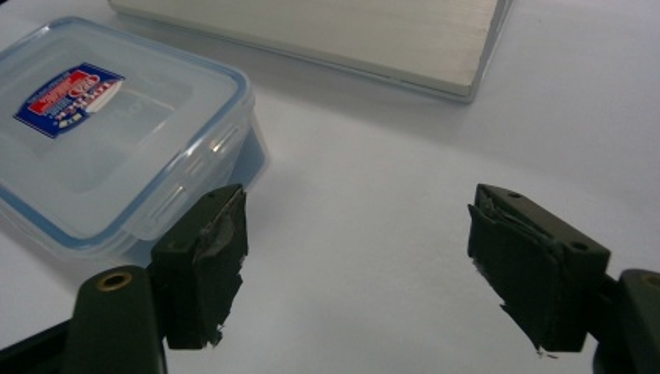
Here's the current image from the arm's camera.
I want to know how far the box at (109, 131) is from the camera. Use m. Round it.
0.17
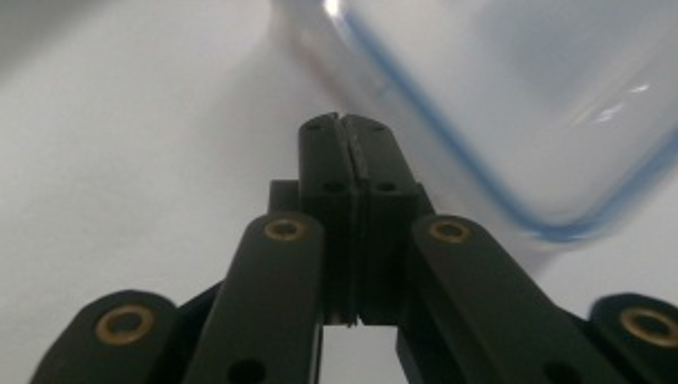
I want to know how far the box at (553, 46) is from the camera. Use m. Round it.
0.20
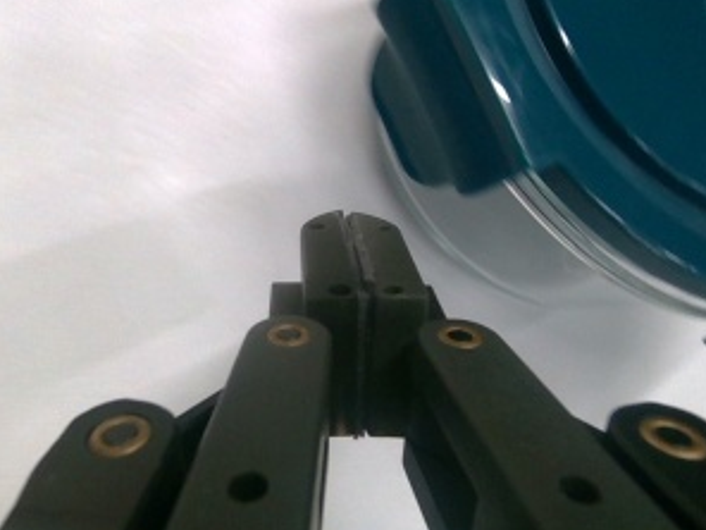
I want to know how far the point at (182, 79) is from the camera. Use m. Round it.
0.15
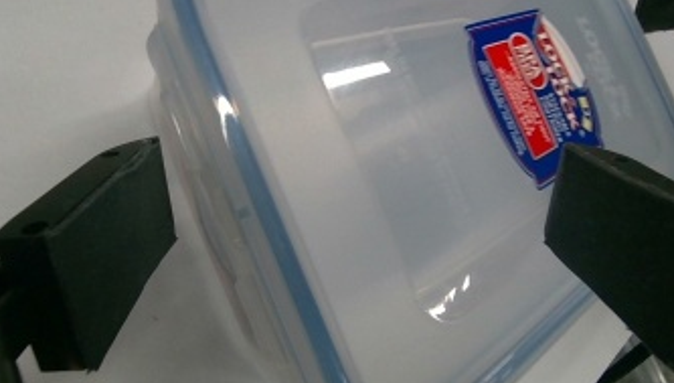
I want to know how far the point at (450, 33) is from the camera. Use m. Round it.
0.12
